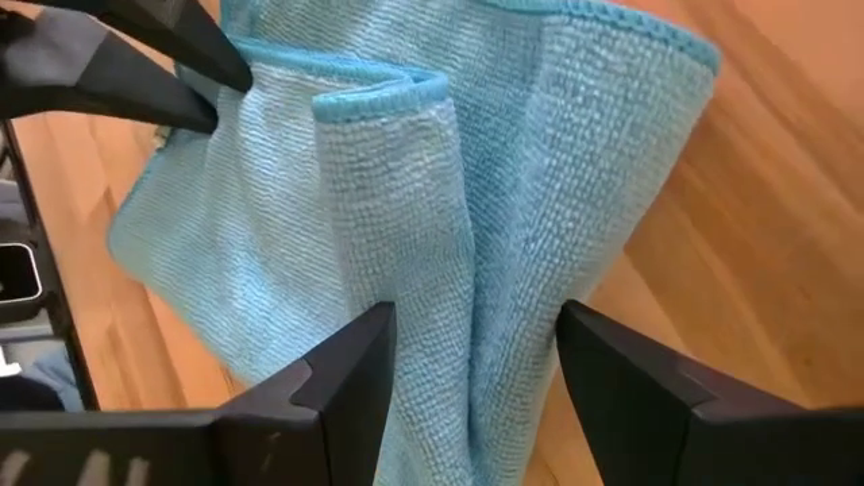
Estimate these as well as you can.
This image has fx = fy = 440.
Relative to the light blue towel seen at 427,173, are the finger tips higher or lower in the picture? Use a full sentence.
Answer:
In the picture, the finger tips appear lower than the light blue towel seen at 427,173.
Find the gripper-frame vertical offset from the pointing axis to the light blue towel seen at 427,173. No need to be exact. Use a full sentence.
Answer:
According to the wrist camera, the light blue towel seen at 427,173 sits relative to the claw's center line at 3 cm up.
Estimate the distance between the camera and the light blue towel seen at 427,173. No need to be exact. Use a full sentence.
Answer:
The light blue towel seen at 427,173 lies at roughly 11 cm from the camera.
